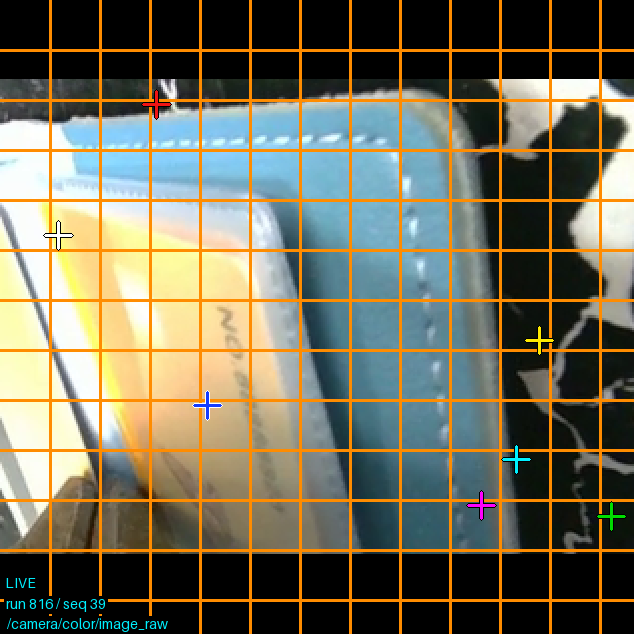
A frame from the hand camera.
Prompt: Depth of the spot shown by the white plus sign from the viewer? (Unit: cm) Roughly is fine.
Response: About 11 cm

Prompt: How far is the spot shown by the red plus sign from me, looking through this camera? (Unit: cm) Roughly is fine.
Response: About 10 cm

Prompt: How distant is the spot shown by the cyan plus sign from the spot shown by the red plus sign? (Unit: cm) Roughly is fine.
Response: About 6 cm

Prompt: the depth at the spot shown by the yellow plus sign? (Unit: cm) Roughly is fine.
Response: About 8 cm

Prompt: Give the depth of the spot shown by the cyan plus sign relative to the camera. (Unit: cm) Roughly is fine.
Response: About 9 cm

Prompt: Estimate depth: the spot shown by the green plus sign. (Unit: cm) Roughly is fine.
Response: About 9 cm

